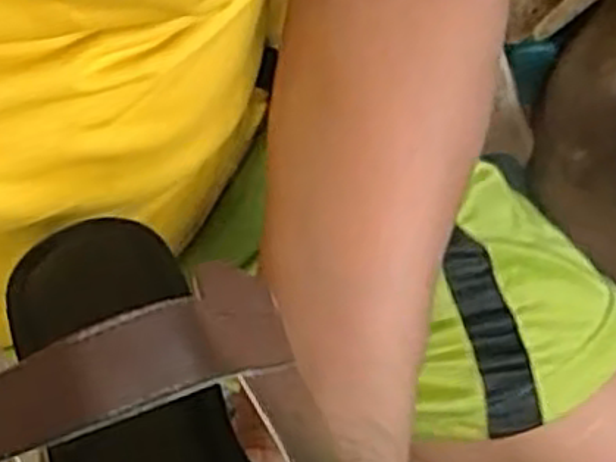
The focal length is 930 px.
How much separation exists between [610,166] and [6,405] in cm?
73.0

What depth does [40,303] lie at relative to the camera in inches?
12.28

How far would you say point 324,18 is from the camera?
0.394 m

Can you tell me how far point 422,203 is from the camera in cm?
36.7

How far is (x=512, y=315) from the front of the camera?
1.732ft

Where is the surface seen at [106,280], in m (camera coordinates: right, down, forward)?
(-0.069, 0.017, 0.311)

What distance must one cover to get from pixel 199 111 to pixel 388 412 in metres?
0.138

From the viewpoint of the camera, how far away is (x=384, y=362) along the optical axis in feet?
1.168

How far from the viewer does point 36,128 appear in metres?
0.323

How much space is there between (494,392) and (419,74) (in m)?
0.229

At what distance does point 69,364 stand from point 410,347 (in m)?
0.181

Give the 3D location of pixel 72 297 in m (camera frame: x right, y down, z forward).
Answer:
(-0.080, 0.023, 0.311)

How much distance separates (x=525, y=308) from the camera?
0.529m

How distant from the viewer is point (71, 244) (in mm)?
317

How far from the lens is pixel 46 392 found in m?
0.212

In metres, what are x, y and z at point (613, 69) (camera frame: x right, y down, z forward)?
(0.268, -0.144, 0.869)
